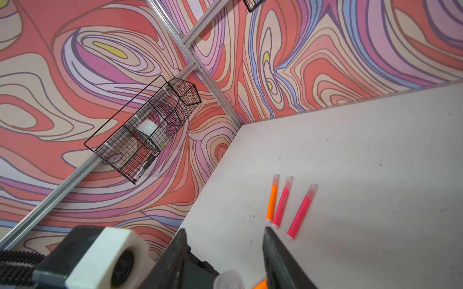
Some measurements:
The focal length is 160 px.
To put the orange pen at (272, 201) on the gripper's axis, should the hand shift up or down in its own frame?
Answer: Down
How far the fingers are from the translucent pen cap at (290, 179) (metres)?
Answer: About 0.411 m
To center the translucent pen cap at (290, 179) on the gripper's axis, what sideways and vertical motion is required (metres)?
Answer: Right 0.185 m / down 0.199 m
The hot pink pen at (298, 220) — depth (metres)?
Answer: About 0.369 m
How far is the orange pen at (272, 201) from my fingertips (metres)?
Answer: About 0.383 m
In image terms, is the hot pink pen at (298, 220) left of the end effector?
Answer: No
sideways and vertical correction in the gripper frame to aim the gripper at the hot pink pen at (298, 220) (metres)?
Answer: Right 0.168 m / down 0.221 m
